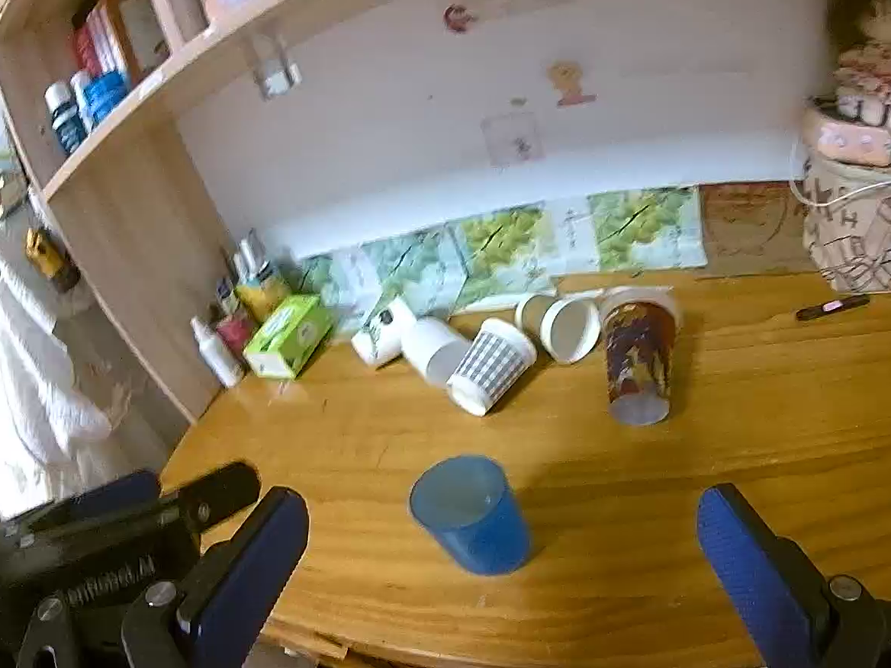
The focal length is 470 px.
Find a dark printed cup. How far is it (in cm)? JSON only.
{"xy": [639, 319], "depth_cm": 43.4}
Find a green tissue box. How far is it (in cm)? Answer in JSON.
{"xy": [278, 349], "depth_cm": 61.9}
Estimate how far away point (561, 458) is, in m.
0.431
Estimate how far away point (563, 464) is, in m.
0.424
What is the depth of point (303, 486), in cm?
48.6
